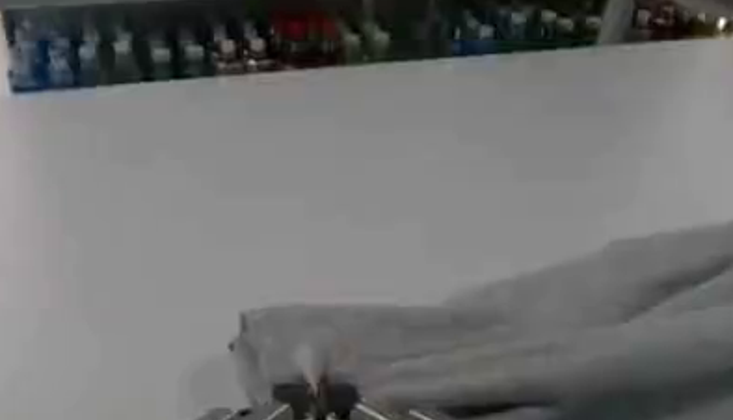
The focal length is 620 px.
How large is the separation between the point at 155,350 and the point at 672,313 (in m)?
0.26

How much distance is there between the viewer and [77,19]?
4.520 feet

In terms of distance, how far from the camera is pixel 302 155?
0.48 m

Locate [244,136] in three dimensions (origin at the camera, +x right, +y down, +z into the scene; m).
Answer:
(-0.102, -0.061, 0.506)

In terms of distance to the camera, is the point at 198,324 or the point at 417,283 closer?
the point at 198,324

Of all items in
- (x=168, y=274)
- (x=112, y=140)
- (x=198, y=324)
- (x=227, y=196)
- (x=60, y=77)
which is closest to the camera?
(x=198, y=324)

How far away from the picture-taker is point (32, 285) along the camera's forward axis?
32.8 cm

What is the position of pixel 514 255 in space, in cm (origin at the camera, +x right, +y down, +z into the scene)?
(8.8, 2.8, 39.1)

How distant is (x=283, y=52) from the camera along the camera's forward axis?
4.533ft

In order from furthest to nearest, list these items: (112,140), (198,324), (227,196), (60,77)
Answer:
1. (60,77)
2. (112,140)
3. (227,196)
4. (198,324)

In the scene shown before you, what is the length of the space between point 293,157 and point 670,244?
0.26m

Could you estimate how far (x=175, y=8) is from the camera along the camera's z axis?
146.0 centimetres

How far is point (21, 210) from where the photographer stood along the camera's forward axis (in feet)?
1.28

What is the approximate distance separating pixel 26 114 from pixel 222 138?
0.19 metres

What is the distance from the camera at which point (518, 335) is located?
30.9 centimetres

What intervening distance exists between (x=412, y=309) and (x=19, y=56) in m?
1.28

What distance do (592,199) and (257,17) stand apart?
1205 millimetres

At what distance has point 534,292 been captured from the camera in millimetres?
337

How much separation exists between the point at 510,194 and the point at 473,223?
52mm

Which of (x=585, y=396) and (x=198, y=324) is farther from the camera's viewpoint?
(x=198, y=324)

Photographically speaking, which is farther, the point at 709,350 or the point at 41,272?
the point at 41,272

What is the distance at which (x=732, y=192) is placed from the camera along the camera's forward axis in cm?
47.9

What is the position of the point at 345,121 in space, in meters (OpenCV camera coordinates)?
(-0.020, -0.076, 0.542)
